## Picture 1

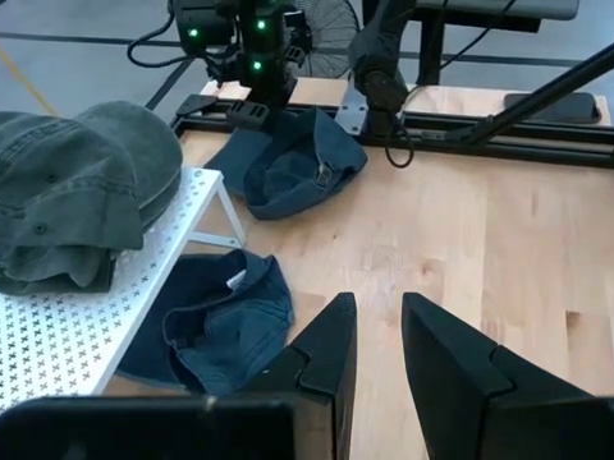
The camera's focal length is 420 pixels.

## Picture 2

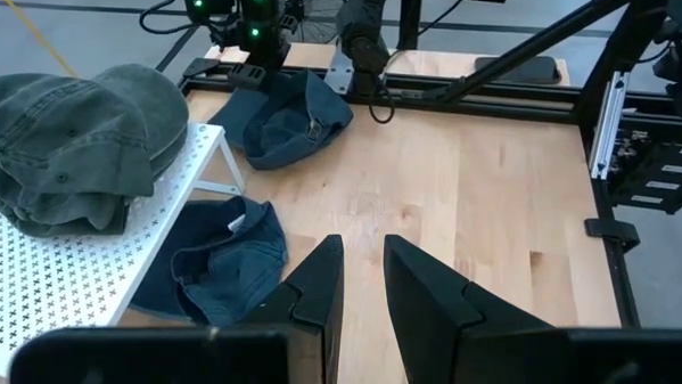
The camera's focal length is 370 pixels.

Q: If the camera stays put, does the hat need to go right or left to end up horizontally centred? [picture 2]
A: right
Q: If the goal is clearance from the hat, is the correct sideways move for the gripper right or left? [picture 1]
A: right
